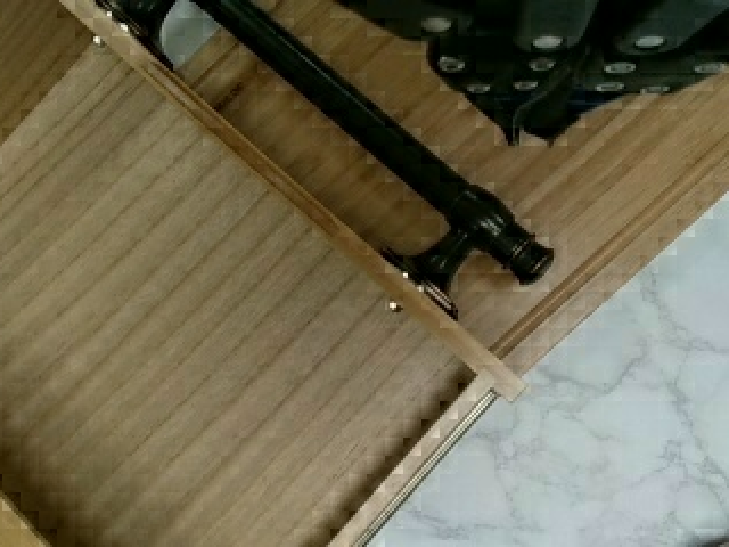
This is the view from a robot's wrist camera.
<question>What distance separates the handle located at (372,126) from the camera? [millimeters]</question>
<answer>Depth: 377 mm.</answer>
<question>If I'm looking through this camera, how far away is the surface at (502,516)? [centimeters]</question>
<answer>Estimated at 41.8 cm.</answer>
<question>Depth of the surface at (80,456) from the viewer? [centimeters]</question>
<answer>That's 44.6 cm.</answer>
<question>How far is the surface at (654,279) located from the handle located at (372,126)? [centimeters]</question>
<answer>It's about 19.2 cm.</answer>
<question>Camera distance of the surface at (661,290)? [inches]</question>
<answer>16.3 in, roughly.</answer>
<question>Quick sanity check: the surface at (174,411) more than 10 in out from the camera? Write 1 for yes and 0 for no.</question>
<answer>1</answer>
